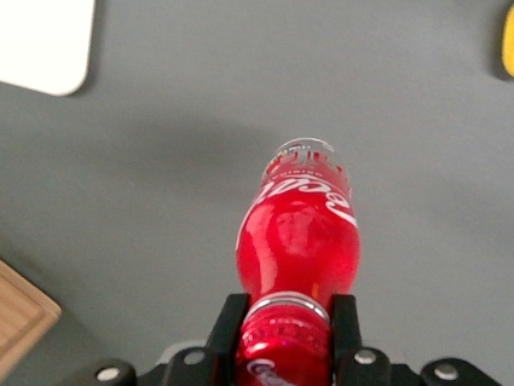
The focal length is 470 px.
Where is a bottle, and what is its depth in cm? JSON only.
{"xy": [299, 236], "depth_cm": 16.4}
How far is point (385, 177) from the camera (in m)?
0.508
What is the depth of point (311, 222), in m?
0.170
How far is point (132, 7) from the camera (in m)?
0.470
